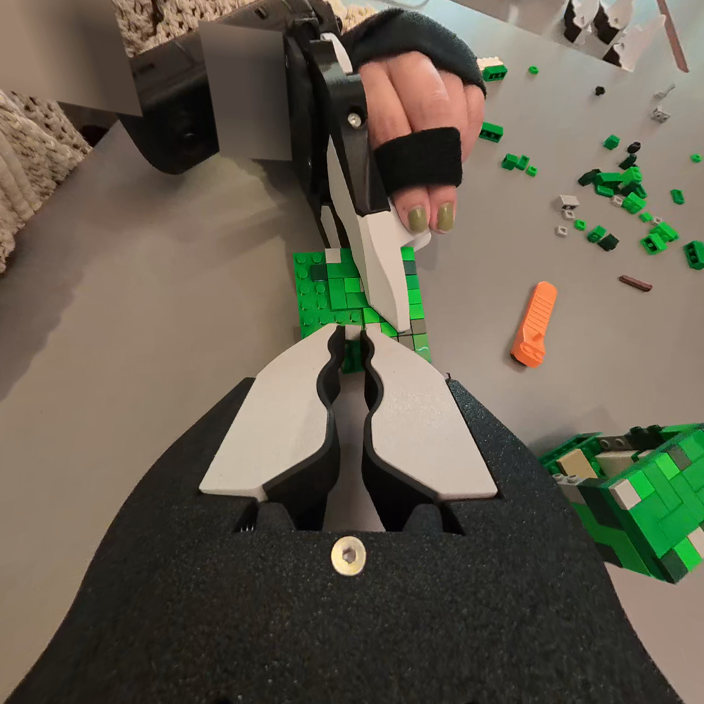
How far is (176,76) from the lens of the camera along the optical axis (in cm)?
13.2

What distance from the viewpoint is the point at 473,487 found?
0.06m

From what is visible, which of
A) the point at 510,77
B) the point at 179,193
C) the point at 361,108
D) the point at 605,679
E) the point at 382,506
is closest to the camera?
the point at 605,679

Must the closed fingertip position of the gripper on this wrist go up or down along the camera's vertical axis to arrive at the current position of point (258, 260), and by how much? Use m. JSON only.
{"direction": "up", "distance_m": 0.048}

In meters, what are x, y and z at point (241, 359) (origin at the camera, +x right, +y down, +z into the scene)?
(-0.062, 0.004, 0.166)

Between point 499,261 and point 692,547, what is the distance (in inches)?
7.13

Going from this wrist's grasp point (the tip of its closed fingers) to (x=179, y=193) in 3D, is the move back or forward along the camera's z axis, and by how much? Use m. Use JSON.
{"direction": "forward", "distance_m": 0.052}

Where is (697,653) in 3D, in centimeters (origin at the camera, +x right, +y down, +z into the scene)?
(17.8, 15.6, 15.3)

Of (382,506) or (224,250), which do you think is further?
(224,250)

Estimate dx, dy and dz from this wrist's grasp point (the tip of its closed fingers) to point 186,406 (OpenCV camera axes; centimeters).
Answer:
(-8.5, 3.8, 0.9)

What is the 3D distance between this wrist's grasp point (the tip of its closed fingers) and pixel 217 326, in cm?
8.2

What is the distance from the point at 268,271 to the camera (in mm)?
187

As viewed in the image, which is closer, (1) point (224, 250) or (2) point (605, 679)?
(2) point (605, 679)

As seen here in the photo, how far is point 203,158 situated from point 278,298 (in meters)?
0.09

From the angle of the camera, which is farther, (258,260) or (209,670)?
(258,260)

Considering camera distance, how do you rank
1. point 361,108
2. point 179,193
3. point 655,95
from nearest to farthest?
point 361,108 → point 179,193 → point 655,95

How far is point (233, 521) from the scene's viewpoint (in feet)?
0.19

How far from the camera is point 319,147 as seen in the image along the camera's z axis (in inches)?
5.84

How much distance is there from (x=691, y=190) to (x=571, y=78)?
0.18 metres

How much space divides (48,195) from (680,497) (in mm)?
346

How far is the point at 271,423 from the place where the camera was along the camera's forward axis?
78 mm

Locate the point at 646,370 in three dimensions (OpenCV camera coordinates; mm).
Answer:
(211, 13, 211)

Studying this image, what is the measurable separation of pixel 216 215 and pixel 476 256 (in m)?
0.18

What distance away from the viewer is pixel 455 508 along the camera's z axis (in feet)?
0.20

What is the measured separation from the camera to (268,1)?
14.4cm

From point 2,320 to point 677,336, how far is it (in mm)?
436

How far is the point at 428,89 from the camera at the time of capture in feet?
0.42
